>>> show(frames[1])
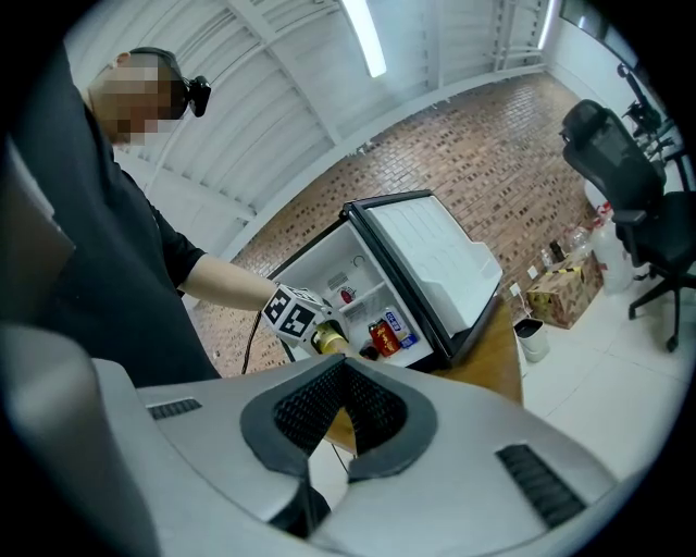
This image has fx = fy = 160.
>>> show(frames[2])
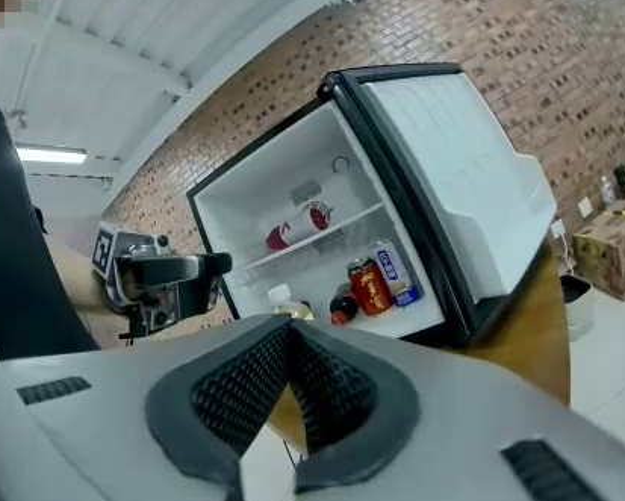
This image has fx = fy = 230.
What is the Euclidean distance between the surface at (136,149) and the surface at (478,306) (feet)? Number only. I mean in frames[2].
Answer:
11.0
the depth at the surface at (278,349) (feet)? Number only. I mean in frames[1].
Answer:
6.2
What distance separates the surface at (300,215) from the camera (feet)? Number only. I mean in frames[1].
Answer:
6.3
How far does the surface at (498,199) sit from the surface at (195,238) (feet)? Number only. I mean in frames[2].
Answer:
7.2
